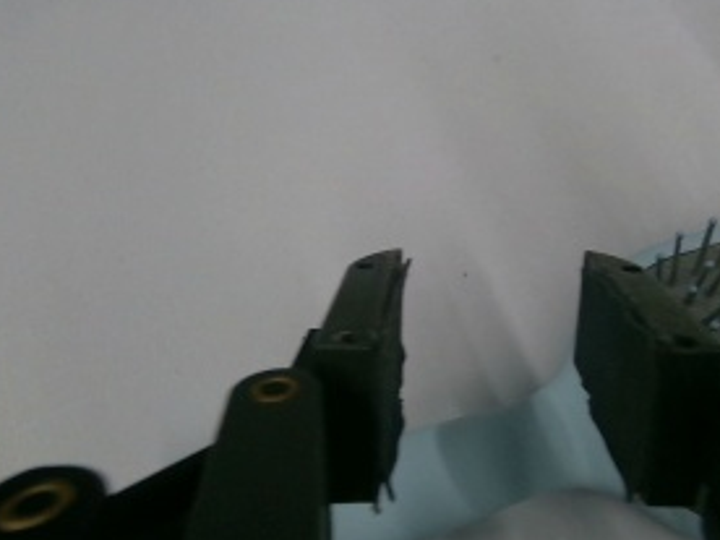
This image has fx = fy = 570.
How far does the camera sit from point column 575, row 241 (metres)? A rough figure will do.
0.15 metres, roughly.
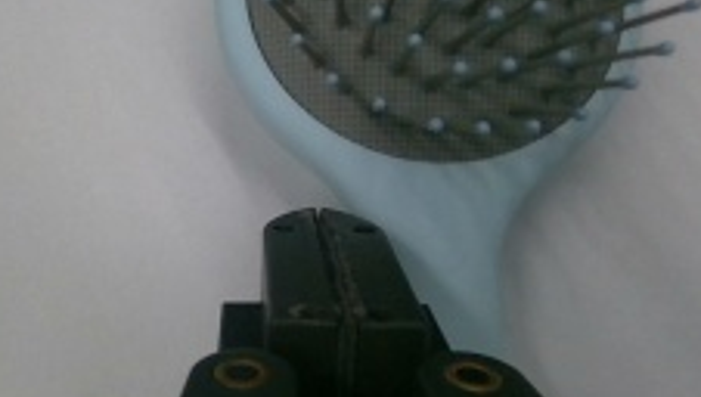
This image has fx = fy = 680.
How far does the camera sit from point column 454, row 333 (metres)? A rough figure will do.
0.09 metres, roughly.
